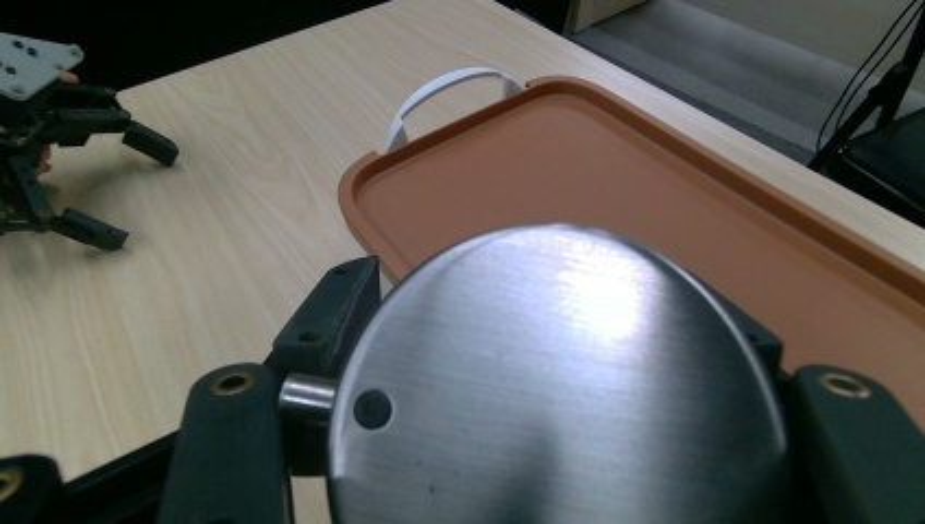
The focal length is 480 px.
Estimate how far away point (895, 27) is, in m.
1.16
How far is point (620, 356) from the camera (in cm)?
6.7
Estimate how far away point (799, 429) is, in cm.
6.6
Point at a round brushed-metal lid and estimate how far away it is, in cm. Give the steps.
Pixel: (557, 396)
Endpoints: (345, 373), (762, 373)
Span in pixels = 762 - 345 = 417 px
Actual span ≈ 5.9 cm
Depth = focal length · actual span / span in pixels = 480 · 5.9 / 417 = 6.8 cm
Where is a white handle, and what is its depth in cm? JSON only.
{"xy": [461, 75], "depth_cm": 27.0}
